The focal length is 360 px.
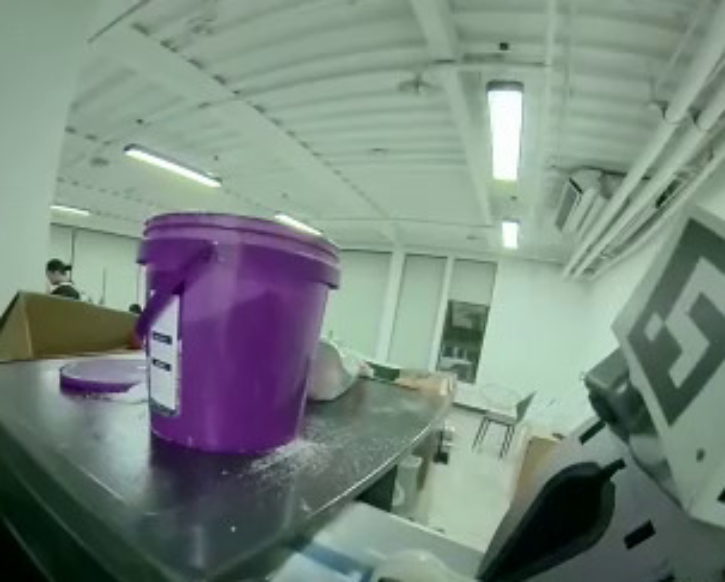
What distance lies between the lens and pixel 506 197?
3.994 meters

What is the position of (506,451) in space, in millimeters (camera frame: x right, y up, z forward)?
(1773, -1822, 3925)

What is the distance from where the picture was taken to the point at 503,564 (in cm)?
14.1

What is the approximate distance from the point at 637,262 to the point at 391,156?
8.711 ft

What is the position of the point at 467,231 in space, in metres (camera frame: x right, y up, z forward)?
(1.369, 0.809, 4.871)

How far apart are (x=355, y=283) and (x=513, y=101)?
345.4 cm

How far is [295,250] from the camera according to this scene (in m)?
0.249

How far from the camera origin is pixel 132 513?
0.131m

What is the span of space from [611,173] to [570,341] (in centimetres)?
240.4

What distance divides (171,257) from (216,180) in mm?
4178

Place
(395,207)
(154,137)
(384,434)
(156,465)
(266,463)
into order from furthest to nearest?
(395,207) > (154,137) > (384,434) > (266,463) > (156,465)

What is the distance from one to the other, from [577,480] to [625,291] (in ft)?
14.252

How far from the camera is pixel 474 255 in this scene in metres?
5.040

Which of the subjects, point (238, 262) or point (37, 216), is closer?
point (238, 262)

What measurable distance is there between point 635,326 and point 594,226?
13.419 feet

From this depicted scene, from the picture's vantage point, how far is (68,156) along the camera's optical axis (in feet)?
12.278

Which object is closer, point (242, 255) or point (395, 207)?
point (242, 255)

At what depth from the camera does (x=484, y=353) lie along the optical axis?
479.2 cm

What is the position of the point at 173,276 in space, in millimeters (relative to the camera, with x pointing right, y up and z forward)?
(-124, 15, 227)

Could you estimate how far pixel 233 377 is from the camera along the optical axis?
23.3 cm

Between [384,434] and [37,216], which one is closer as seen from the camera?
[384,434]

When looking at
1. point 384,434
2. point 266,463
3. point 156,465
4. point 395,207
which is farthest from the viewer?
point 395,207

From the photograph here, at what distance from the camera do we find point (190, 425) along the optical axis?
8.94 inches
